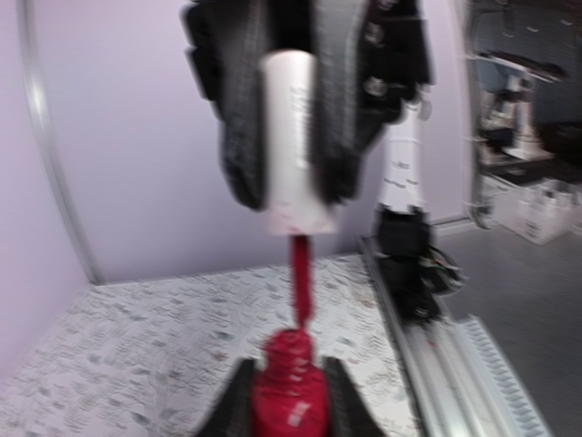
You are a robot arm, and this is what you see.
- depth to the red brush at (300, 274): 2.7 inches
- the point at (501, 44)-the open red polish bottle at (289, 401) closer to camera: the open red polish bottle at (289, 401)
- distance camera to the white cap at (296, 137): 2.6 inches
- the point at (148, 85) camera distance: 23.3 inches
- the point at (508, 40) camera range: 107.6 inches
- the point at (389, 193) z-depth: 17.2 inches
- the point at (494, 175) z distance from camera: 37.6 inches
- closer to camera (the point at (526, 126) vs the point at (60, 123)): the point at (60, 123)
